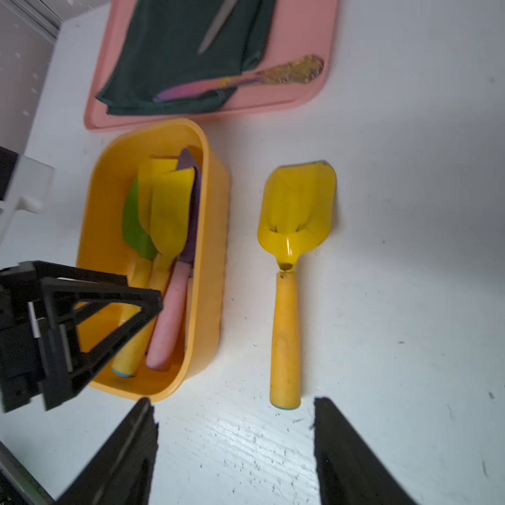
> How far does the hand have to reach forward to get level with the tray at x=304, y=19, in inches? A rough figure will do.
12 inches forward.
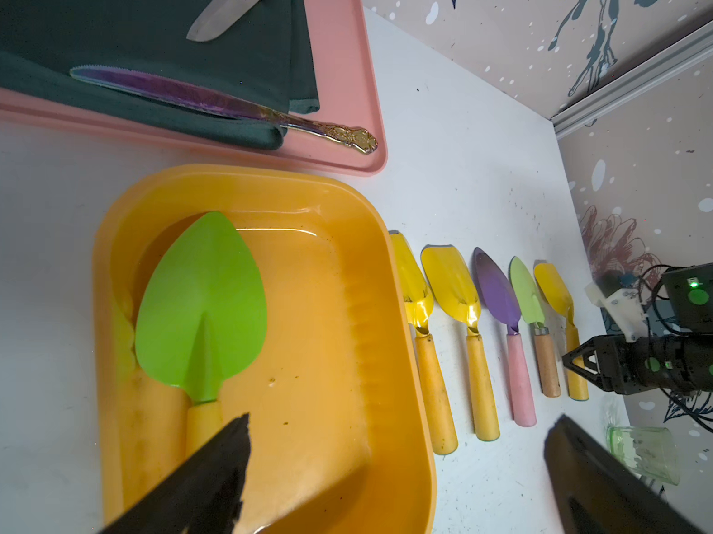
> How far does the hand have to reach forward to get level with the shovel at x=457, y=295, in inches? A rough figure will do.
8 inches forward.
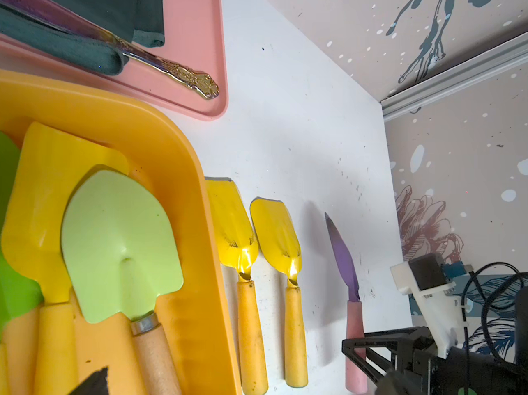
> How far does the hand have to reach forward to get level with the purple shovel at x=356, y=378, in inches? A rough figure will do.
6 inches forward.
